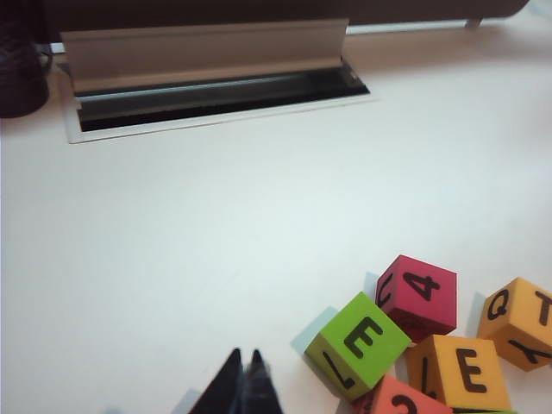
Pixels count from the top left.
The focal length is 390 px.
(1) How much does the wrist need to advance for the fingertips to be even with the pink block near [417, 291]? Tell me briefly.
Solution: To be level with the pink block near [417, 291], the gripper must still advance 183 millimetres.
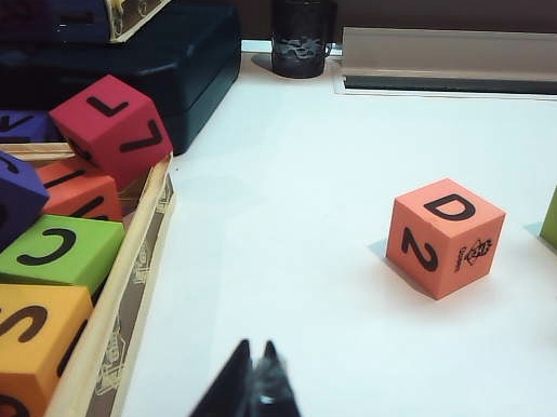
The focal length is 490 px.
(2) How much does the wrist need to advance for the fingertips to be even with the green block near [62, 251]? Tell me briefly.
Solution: To be level with the green block near [62, 251], the gripper must still advance 144 millimetres.
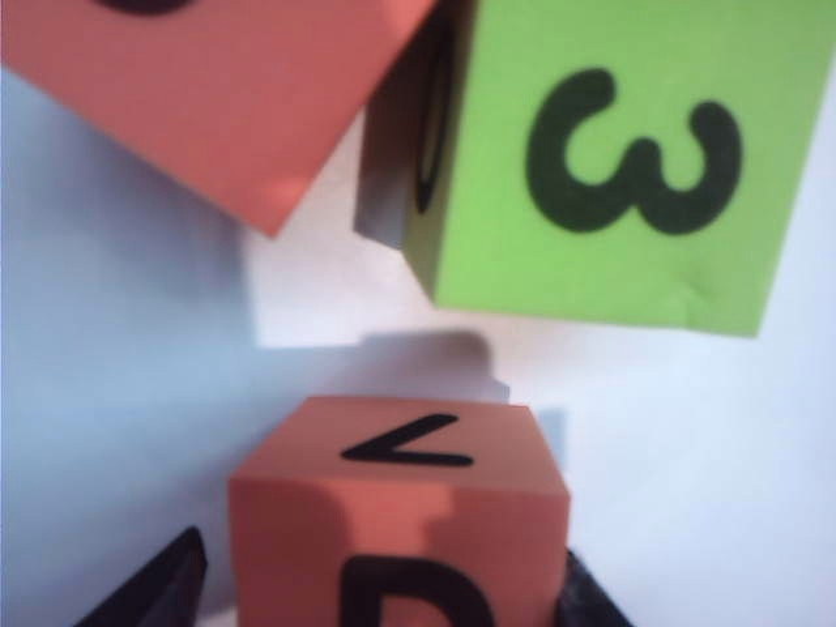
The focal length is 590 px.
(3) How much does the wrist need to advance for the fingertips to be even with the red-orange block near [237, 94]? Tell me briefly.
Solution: To be level with the red-orange block near [237, 94], the gripper must still advance 13 millimetres.
